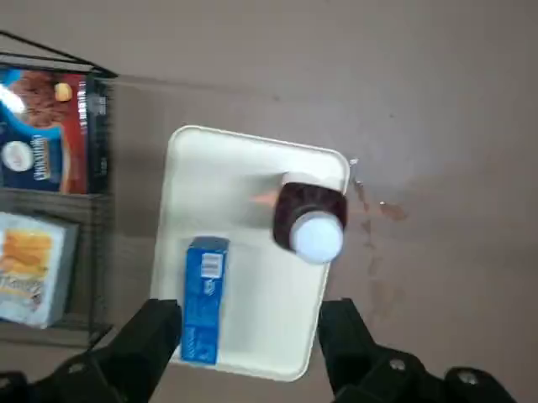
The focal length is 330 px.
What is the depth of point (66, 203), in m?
0.495
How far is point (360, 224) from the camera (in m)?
0.498
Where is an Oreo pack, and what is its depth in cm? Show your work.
Location: (203, 298)
Opposite edges: (196, 362), (208, 237)
Span in the image = sqrt((208 - 196)^2 + (362 - 237)^2) = 126 px
Physical span ≈ 18.4 cm
Depth = focal length * physical span / span in the image = 330 * 18.4 / 126 = 48.2 cm
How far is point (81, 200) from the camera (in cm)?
49.4
